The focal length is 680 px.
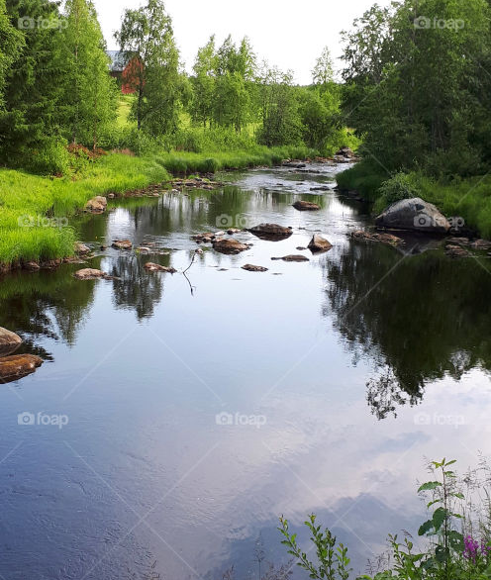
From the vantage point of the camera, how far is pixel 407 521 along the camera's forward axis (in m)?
9.12

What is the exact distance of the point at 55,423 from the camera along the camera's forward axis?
11546 mm

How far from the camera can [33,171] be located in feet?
127

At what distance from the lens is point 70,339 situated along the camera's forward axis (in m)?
15.6

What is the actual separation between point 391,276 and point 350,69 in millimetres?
26924

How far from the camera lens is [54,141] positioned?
128 ft

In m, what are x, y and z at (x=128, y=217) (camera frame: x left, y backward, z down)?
(5.65, -32.69, -3.51)

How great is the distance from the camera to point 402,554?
5260 millimetres

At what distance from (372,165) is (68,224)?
23933mm

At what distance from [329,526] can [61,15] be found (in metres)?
43.4

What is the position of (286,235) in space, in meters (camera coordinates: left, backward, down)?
(-1.76, -29.58, -2.38)

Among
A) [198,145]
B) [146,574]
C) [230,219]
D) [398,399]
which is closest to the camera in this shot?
[146,574]

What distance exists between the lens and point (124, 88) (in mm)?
67332

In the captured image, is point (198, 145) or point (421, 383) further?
point (198, 145)

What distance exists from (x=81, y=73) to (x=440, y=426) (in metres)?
36.8

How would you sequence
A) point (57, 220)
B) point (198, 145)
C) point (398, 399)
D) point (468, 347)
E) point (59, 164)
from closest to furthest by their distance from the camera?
point (398, 399) < point (468, 347) < point (57, 220) < point (59, 164) < point (198, 145)

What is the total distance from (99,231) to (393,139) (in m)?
20.4

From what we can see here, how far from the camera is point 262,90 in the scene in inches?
3094

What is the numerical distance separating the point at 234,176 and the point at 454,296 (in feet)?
112

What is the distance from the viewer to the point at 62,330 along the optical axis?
1626 centimetres

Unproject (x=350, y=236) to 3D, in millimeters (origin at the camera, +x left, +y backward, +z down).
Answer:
(-4635, -30365, -2392)

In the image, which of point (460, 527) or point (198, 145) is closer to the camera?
point (460, 527)

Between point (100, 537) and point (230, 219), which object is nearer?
point (100, 537)
